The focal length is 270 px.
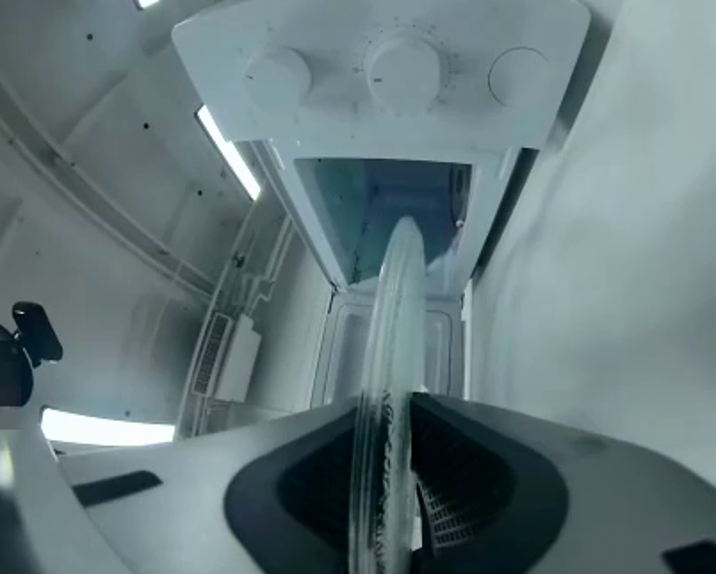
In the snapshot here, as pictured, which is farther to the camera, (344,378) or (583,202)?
(344,378)

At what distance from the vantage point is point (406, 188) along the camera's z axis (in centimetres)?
57.1

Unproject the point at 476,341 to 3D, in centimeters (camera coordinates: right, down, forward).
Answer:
(18.0, 8.6, 38.5)

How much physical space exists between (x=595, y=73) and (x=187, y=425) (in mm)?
3331

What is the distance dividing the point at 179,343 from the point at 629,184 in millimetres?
3289

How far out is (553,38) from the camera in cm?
8.1

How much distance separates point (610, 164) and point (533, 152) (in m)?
0.11

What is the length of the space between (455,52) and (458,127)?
48mm

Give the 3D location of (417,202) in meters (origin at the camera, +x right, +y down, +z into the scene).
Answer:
(0.129, -0.187, 0.564)

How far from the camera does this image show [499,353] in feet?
0.91

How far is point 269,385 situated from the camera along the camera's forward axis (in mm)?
3035

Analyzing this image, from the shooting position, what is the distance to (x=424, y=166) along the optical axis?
516 millimetres

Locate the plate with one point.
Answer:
[392,353]

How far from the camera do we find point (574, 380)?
0.421 feet

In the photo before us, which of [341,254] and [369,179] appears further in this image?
[369,179]

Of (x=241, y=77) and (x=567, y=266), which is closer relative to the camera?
(x=241, y=77)

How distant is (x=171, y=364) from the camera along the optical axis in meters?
2.52

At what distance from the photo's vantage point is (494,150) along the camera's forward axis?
18.6 centimetres
